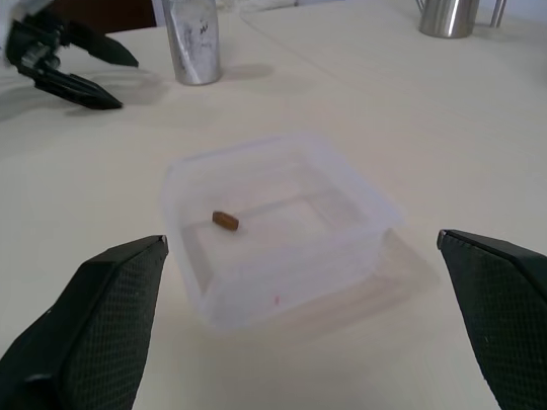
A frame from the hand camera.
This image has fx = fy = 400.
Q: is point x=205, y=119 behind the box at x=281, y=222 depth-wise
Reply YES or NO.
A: YES
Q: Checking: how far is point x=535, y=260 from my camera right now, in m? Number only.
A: 0.074
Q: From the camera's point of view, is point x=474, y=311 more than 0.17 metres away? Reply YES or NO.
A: NO
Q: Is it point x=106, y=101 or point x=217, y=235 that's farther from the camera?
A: point x=106, y=101
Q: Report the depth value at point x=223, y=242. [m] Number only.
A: 0.254
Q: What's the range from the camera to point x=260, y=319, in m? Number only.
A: 0.207
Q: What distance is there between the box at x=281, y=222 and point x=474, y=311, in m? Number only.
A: 0.186
